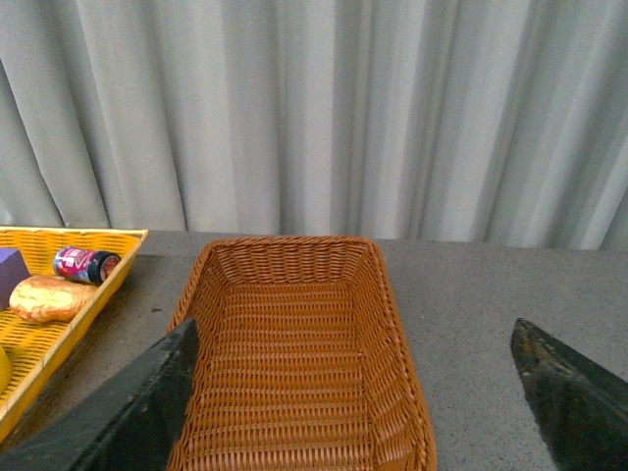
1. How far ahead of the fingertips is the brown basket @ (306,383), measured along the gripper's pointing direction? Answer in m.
Roughly 0.200 m.
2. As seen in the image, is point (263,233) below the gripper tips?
No.
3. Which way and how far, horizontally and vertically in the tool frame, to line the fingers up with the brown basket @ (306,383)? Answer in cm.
1.7 cm to the left, 26.1 cm down.
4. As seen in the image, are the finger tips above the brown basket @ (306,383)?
Yes.
